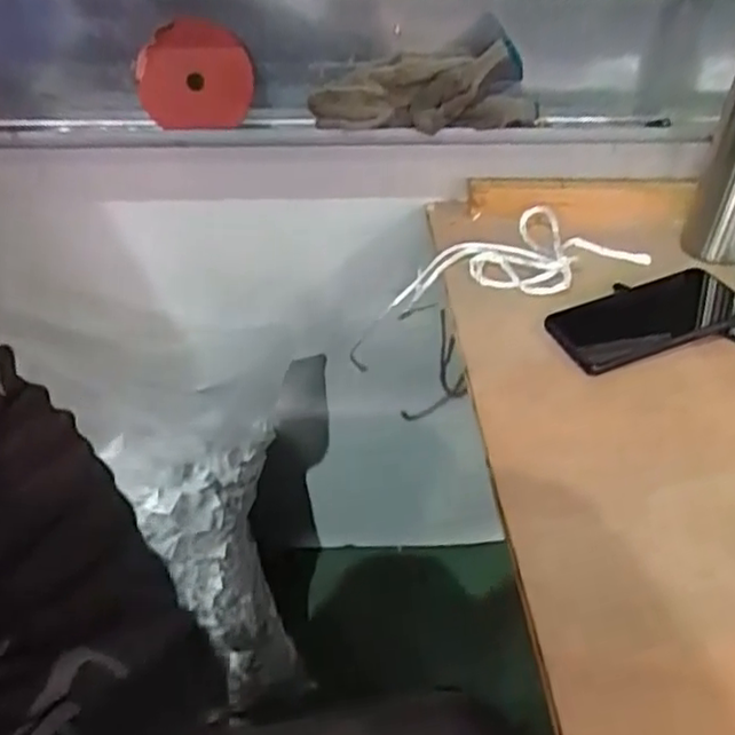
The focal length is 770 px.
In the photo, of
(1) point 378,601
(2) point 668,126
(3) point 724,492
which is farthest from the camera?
(1) point 378,601

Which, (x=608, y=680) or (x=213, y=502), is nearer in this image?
(x=608, y=680)

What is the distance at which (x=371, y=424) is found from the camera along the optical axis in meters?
1.018

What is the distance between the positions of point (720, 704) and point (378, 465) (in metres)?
0.684

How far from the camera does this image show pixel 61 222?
2.586 feet

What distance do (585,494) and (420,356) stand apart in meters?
0.417

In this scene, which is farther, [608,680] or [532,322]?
[532,322]

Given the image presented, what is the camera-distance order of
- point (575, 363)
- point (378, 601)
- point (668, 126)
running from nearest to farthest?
point (575, 363) → point (668, 126) → point (378, 601)

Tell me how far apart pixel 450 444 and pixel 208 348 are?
0.377m

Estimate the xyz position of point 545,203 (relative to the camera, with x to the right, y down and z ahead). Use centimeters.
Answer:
(18.5, -17.1, 80.2)

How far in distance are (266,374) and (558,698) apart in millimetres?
576

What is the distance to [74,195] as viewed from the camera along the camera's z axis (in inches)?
30.15

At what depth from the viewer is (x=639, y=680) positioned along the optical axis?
42.7cm

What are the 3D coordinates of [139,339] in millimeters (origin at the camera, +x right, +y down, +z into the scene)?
(-257, -32, 869)

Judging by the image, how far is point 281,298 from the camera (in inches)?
34.74

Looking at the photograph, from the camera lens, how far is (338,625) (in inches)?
44.00

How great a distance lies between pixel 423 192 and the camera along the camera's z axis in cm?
81.8

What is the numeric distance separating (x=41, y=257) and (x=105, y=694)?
25.36 inches

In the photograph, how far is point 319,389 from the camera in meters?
0.978

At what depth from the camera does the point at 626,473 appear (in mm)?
545

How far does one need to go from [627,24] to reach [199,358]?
877mm

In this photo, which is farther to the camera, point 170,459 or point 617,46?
point 617,46

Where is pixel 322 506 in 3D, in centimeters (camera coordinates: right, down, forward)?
(-6.5, 19.9, 110.4)
